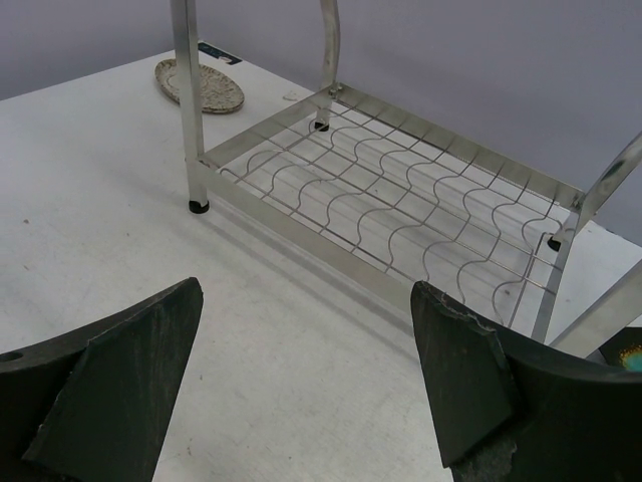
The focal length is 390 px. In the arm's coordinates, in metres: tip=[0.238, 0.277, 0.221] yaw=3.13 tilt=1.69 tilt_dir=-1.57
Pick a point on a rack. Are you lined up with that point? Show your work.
Rack: at (395, 200)
Going straight down, the gripper lands at: (278, 465)
Offset right in the picture ≈ 0.128 m
Offset up in the picture ≈ 0.326 m
Picture right, in the arm's axes = (cos(yaw), sin(yaw)) = (cos(3.13), sin(3.13)) = (-1.000, 0.012)
Picture up, in the arm's axes = (-sin(yaw), cos(yaw)) = (-0.012, -1.000)
Move = offset right × picture right + offset up × picture up = 0.128 × (-1.000, 0.012) + 0.326 × (-0.012, -1.000) = (-0.132, -0.324) m
New position = tip + move = (0.238, 0.277) + (-0.132, -0.324) = (0.106, -0.047) m
Distance to move = √((-0.132)² + (-0.324)²) = 0.350 m
Lined up (within 0.02 m)? 0.350 ≥ 0.02, so no
